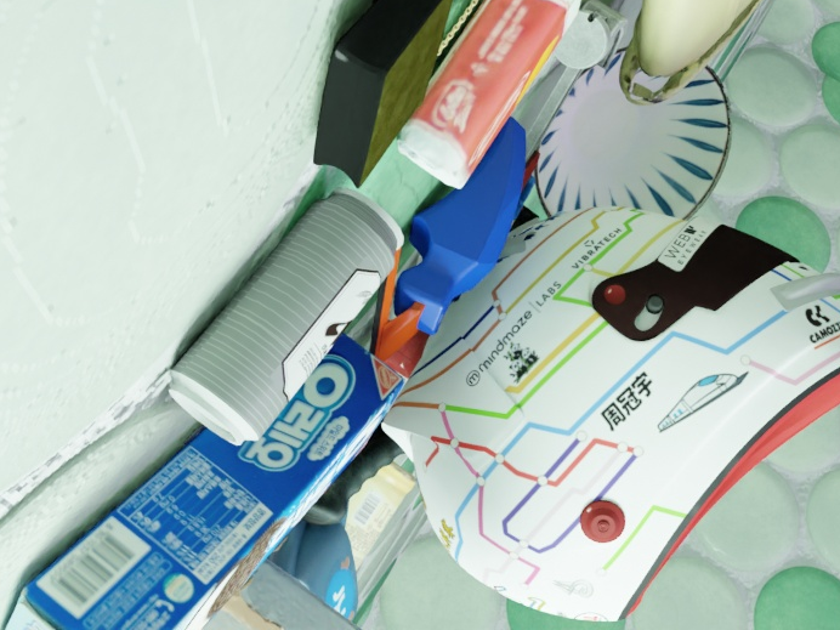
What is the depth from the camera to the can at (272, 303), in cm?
45.3
